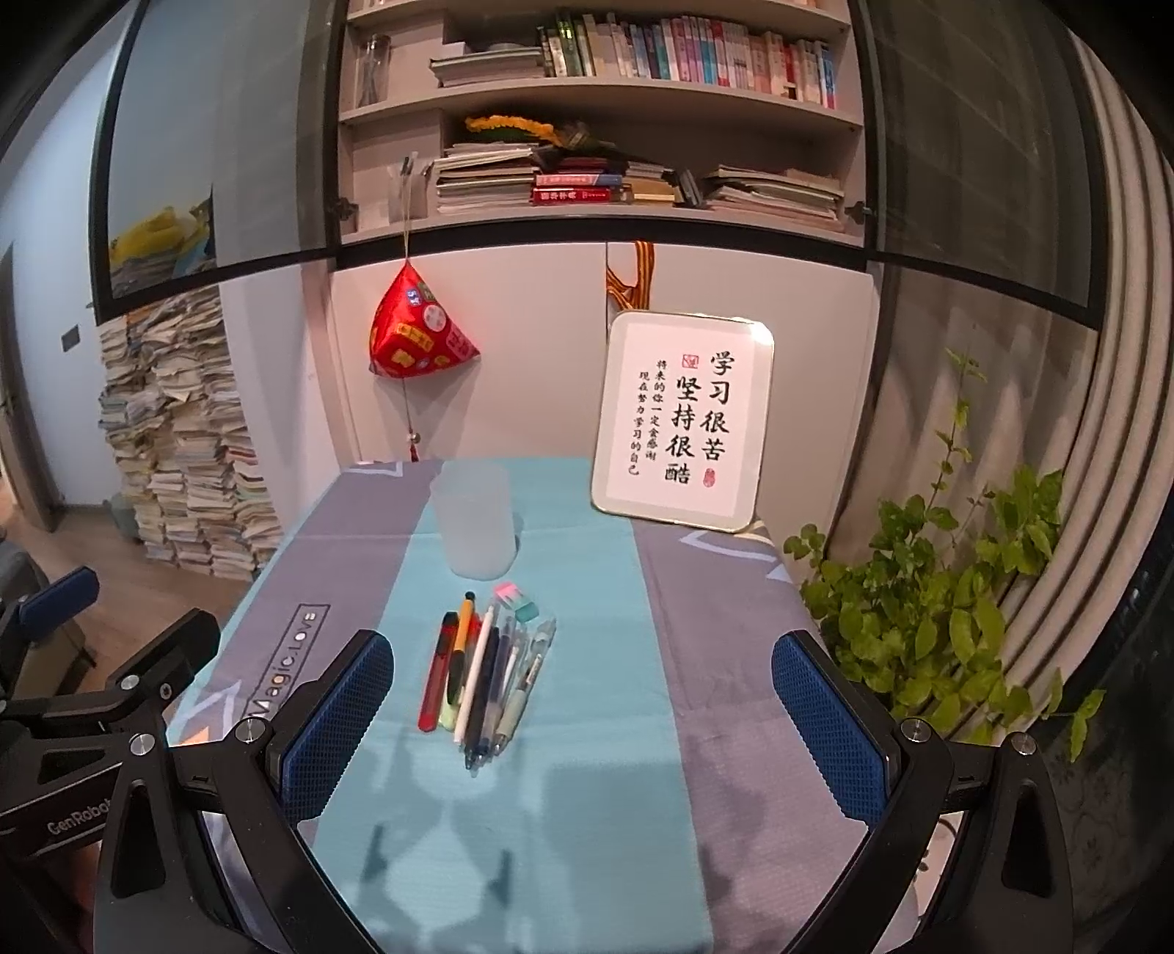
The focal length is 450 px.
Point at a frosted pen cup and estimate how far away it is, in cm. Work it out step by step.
Pixel: (470, 492)
Opposite edges: (466, 460), (480, 580)
Size in pixels = √((480 − 466)² + (580 − 460)²) = 121 px
Actual size ≈ 12.1 cm
Distance from the camera = focal length × actual size ÷ size in pixels = 450 × 12.1 ÷ 121 = 45.0 cm
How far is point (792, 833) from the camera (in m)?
0.21
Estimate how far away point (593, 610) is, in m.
0.40
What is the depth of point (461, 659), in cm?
33.0
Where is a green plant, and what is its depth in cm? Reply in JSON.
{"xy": [910, 621], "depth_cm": 51.5}
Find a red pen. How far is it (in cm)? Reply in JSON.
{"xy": [434, 690], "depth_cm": 31.6}
